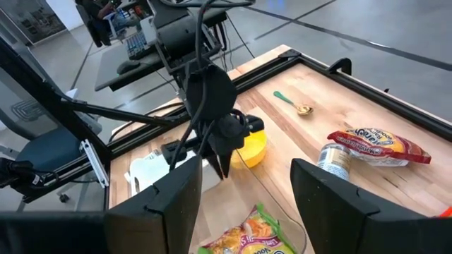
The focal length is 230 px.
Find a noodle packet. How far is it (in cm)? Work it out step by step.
Pixel: (377, 147)
Edge pixels: (372, 165), (385, 131)
Span in pixels = sqrt((385 - 372)^2 + (165 - 131)^2) = 36 px
True span: about 6.9 cm
Distance from the camera = focal length * true span / span in pixels = 230 * 6.9 / 36 = 44.1 cm
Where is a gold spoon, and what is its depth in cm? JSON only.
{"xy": [304, 109], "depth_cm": 61.5}
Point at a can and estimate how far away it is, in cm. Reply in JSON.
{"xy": [335, 159], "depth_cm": 42.7}
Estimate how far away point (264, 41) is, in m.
3.03
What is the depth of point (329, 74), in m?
0.69
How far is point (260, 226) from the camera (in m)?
0.39
